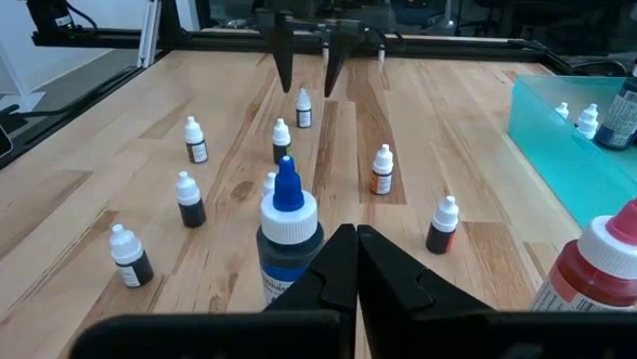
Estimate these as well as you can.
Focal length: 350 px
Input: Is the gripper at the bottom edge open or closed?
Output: It looks closed
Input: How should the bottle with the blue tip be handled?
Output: Grip it gently around the body and keep it upright so it doesn't leak.
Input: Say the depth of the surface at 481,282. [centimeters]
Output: about 25.0 centimetres
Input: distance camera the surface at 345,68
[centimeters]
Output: about 62.9 centimetres
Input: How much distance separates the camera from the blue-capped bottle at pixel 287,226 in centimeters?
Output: about 16.4 centimetres
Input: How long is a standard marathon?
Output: About 42.2 kilometres
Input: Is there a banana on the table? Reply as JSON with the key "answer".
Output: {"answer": "no"}
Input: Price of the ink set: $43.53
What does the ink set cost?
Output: $43.53
